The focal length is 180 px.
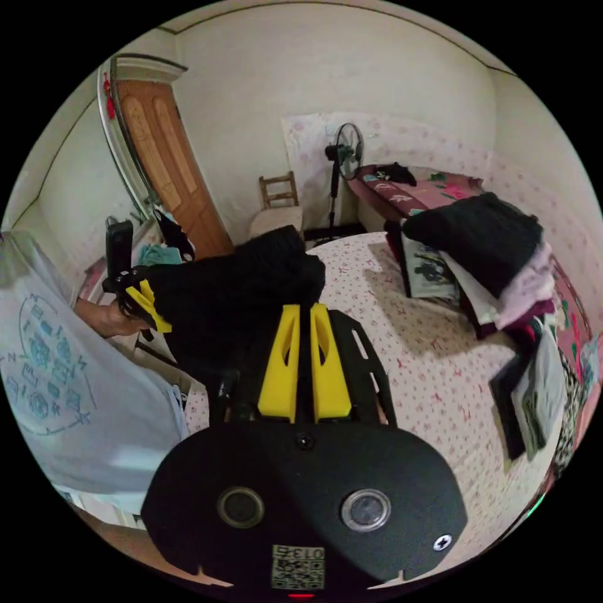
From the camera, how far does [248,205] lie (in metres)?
1.642

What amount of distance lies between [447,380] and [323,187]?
1.855m

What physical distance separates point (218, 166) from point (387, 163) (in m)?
1.690

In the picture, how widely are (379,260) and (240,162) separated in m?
1.618

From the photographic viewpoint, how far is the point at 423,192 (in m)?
1.134

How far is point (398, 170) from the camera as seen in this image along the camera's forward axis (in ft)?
4.102

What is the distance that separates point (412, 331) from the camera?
41.0 cm

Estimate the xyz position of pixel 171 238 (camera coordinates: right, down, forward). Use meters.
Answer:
(-0.659, -0.339, 0.703)

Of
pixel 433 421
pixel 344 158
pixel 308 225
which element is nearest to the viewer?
pixel 433 421

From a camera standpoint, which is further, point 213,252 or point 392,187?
point 213,252

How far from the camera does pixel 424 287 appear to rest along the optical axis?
404 mm

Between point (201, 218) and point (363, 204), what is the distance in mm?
1569

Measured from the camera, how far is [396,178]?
126.6 centimetres

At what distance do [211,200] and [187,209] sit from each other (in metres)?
0.507

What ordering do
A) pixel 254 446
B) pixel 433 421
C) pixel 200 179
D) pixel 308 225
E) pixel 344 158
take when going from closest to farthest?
pixel 254 446 < pixel 433 421 < pixel 344 158 < pixel 200 179 < pixel 308 225

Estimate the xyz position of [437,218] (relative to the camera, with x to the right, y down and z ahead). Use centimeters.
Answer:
(31.0, -20.0, 30.4)

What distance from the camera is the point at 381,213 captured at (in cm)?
119.9

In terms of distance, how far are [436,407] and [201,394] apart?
582mm

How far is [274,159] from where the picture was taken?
1.291 metres

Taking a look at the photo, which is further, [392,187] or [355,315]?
[392,187]

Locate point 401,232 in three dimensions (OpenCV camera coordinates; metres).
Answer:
(0.305, -0.227, 0.465)

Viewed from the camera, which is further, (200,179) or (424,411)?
(200,179)

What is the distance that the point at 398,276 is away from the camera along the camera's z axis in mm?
523
